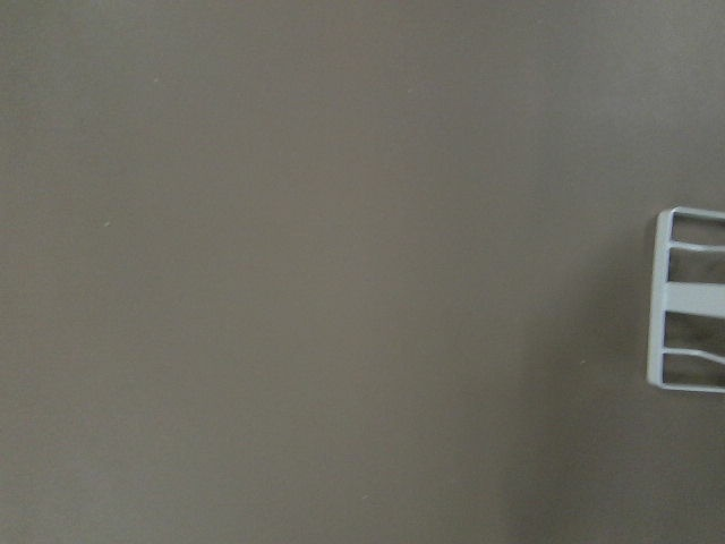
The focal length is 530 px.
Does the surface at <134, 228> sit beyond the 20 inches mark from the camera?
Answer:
No
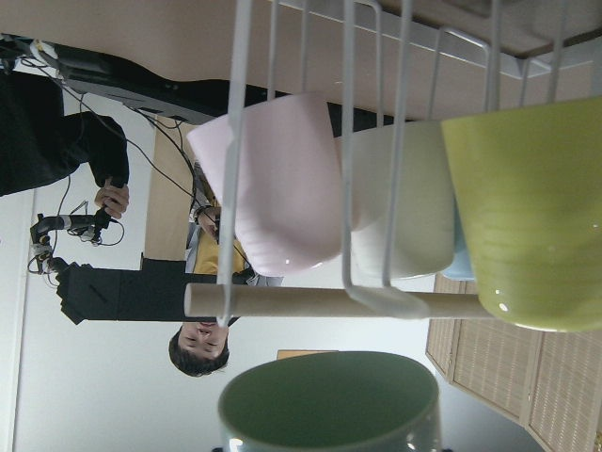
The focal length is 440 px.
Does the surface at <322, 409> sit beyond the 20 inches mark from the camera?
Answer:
No
